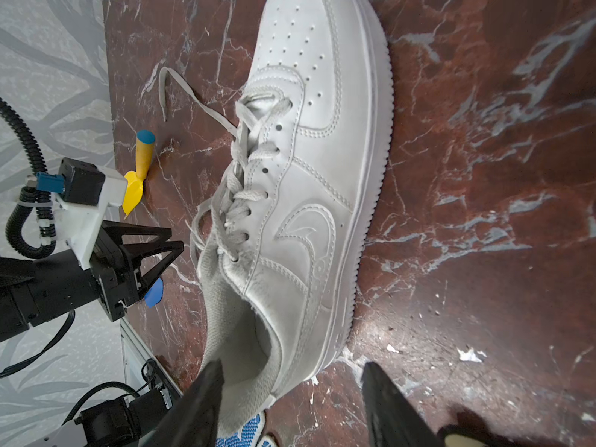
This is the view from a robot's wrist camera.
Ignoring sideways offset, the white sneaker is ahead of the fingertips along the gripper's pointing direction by 0.081m.
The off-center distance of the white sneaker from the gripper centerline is 0.003m to the right.
